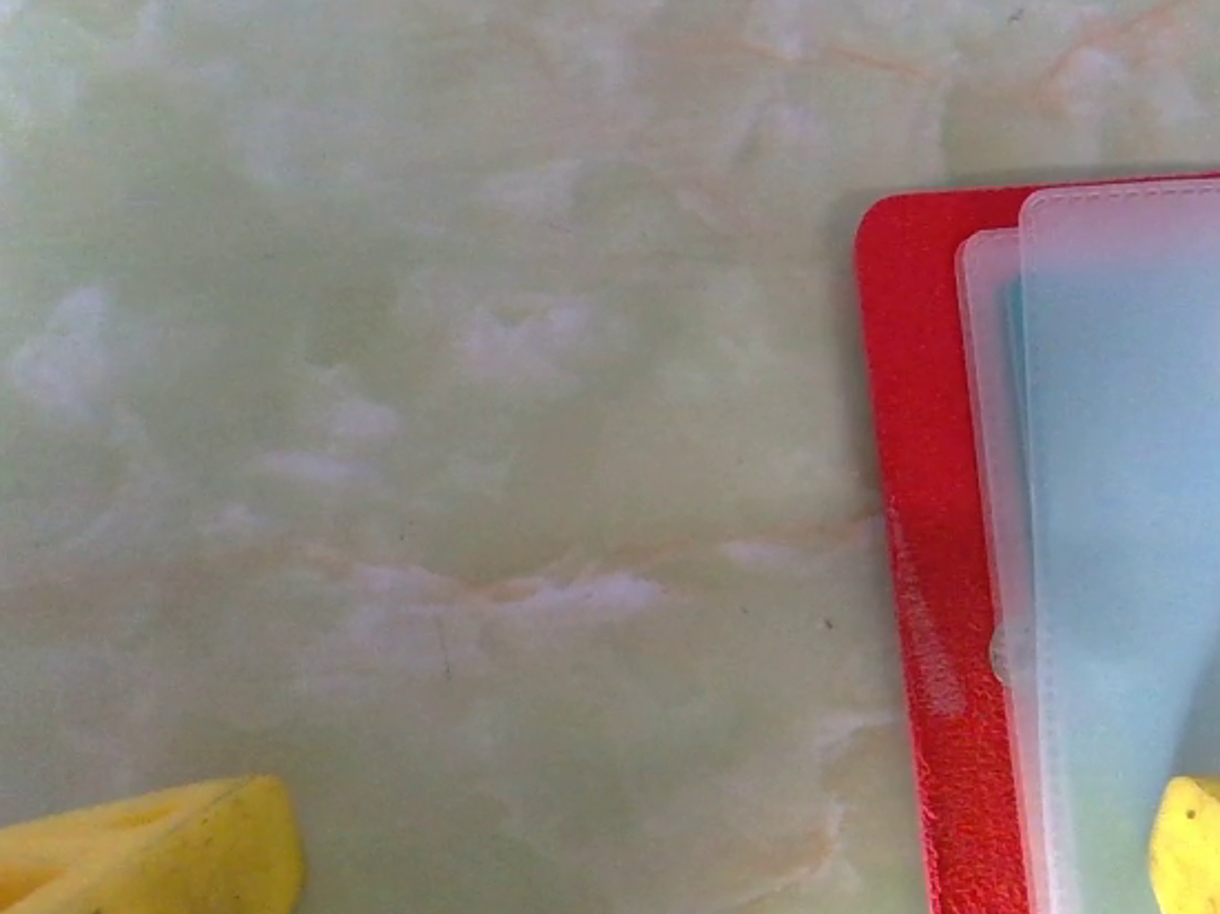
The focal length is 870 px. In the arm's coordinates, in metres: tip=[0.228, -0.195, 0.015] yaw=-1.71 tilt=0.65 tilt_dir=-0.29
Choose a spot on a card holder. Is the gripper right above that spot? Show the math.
Card holder: at (919, 629)
Spot straight below the gripper: (714, 761)
Error right in the image ≈ 0.023 m
Error up in the image ≈ 0.014 m
Image right, in the arm's axes = (cos(yaw), sin(yaw)) = (cos(-1.71), sin(-1.71)) = (-0.139, -0.990)
Image up, in the arm's axes = (-sin(yaw), cos(yaw)) = (0.990, -0.139)
Move = error right × image right + error up × image up = 0.023 × (-0.139, -0.990) + 0.014 × (0.990, -0.139) = (0.011, -0.025) m
Target = tip + move = (0.228, -0.195) + (0.011, -0.025) = (0.239, -0.220) m
Distance to move = √(0.011² + (-0.025)²) = 0.027 m
Lined up (within 0.02 m)? 0.027 ≥ 0.02, so no
